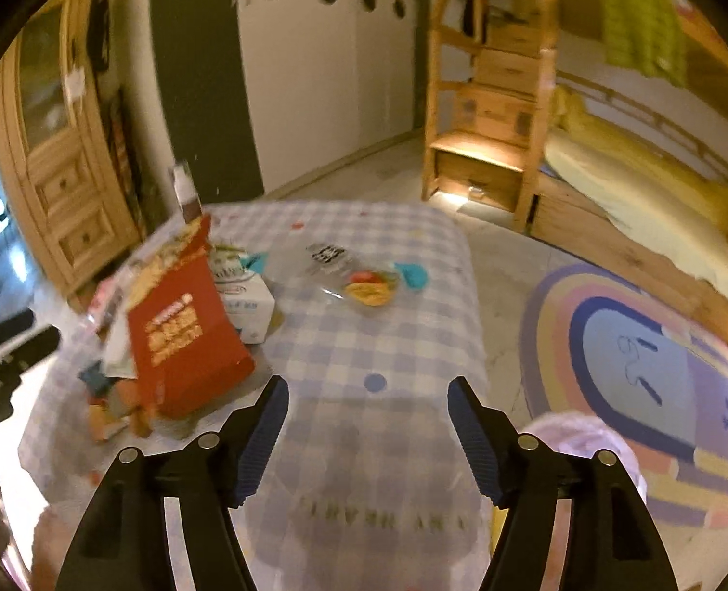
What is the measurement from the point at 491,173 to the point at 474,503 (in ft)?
4.288

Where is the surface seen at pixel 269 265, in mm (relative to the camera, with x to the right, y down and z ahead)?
(-96, -31, 291)

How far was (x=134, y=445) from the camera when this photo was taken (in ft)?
0.485

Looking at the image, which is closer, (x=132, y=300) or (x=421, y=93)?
(x=132, y=300)

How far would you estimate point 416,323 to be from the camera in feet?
0.750

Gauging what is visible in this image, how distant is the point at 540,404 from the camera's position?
575 millimetres

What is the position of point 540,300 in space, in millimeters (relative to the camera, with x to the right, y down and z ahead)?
(558, 9, 819)

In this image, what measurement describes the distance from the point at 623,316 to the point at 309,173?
5.155 feet

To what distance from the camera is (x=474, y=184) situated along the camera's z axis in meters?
1.233

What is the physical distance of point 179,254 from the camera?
187mm

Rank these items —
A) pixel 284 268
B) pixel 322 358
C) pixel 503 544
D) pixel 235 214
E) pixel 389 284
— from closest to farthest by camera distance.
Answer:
1. pixel 503 544
2. pixel 322 358
3. pixel 389 284
4. pixel 284 268
5. pixel 235 214

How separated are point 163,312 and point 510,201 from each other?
135.1cm

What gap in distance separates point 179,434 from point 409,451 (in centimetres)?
15.0

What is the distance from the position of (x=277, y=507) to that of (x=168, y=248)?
0.680 feet

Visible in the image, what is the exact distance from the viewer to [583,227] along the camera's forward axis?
89.5 cm

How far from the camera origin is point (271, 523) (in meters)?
0.122

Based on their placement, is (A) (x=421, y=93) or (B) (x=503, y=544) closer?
(B) (x=503, y=544)

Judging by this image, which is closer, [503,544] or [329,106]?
[503,544]

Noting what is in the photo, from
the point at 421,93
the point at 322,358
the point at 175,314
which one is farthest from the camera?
the point at 421,93

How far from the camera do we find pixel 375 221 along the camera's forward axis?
347 millimetres

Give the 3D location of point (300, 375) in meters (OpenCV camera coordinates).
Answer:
(-0.044, 0.055, 0.197)

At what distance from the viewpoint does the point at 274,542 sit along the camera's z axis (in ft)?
0.373

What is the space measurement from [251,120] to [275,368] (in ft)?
3.986
